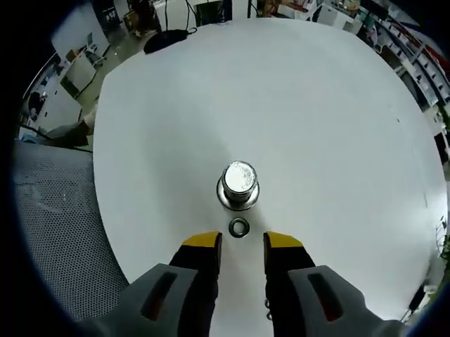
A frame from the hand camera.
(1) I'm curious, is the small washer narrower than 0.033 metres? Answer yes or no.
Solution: yes
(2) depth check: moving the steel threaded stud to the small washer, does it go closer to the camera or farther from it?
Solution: farther
